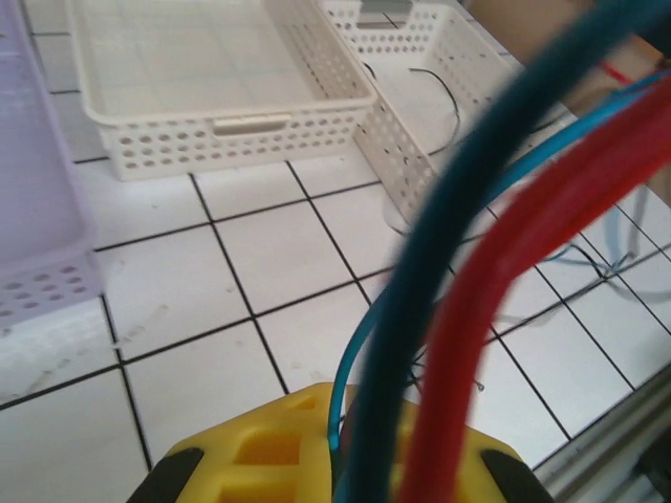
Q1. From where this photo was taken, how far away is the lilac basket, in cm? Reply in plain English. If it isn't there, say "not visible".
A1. Around 33.6 centimetres.

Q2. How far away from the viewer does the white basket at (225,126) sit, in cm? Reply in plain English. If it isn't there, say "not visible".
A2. Maybe 34.7 centimetres.

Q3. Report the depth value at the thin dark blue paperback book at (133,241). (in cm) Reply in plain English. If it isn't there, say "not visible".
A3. not visible

